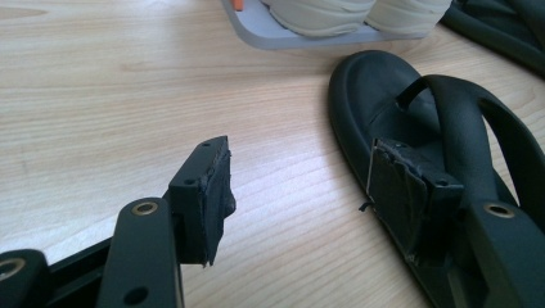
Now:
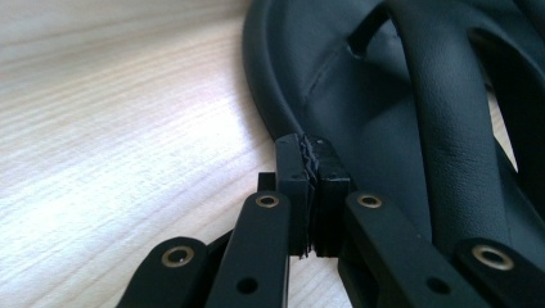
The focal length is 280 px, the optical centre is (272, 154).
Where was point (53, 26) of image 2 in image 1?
[221, 61]
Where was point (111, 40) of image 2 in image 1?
[250, 74]
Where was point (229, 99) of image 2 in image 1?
[314, 121]
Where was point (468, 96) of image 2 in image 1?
[477, 134]
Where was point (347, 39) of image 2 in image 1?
[396, 98]
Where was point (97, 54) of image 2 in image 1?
[241, 80]
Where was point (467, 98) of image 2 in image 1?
[476, 135]
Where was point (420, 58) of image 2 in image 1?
[447, 109]
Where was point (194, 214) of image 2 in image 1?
[286, 185]
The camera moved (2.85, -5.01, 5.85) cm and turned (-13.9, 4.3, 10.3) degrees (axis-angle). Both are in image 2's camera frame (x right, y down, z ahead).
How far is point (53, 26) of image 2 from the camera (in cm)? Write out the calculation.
Match in image 1: (221, 61)
Lens distortion: small
Without the rotation = (221, 61) rotated by (13.9, -4.3, -10.3) degrees = (167, -11)
Disparity in x = 167 − 53 = 114 px
Pixels from centre = 167 − 272 = -105 px
Depth = (focal length × move right − pixels from centre × move ahead) ÷ disparity = (280 × 2.85 − (-105) × 5.85) ÷ 114 = (798 − (-614.25)) ÷ 114 = 1412.25 ÷ 114 = 12.4 cm
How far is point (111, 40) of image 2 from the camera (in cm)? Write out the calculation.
Match in image 1: (250, 74)
Lens distortion: small
Without the rotation = (250, 74) rotated by (13.9, -4.3, -10.3) degrees = (203, 0)
Disparity in x = 203 − 111 = 92 px
Pixels from centre = 203 − 272 = -69 px
Depth = (focal length × move right − pixels from centre × move ahead) ÷ disparity = (280 × 2.85 − (-69) × 5.85) ÷ 92 = (798 − (-403.65)) ÷ 92 = 1201.65 ÷ 92 = 13.1 cm
